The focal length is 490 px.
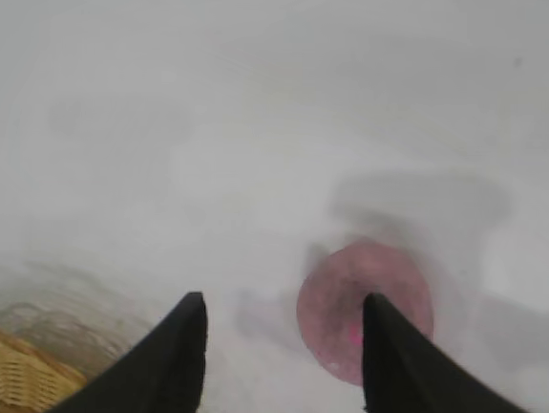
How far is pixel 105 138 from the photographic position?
1.069 ft

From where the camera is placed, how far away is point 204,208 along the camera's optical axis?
0.979 feet

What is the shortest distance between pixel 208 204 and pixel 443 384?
23.0 centimetres

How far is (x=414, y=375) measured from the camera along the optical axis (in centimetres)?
8.4

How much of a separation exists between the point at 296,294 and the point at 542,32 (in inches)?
7.49

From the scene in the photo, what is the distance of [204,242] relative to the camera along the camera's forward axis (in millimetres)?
296

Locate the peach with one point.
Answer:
(345,303)

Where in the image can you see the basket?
[17,388]

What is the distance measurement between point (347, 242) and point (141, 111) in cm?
15.8

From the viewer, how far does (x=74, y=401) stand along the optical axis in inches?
3.00

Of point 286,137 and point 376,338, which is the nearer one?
point 376,338

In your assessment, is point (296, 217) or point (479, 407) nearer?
point (479, 407)

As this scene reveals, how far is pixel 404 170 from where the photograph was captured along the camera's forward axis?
0.871 feet

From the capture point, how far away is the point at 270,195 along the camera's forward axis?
287mm

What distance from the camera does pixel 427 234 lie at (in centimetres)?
25.8

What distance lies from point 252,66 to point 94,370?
21.0 cm

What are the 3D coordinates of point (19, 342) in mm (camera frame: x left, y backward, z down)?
(154, -303, 82)

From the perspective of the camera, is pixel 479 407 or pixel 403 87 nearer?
pixel 479 407

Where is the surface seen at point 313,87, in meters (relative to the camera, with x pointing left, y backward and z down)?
(-0.023, -0.287, -0.070)
